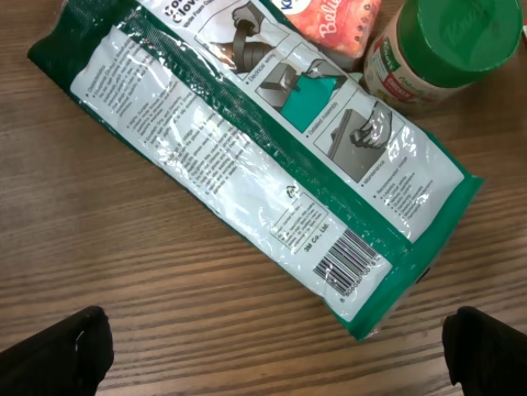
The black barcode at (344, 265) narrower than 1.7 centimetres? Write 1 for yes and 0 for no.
0
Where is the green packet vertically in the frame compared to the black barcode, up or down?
up
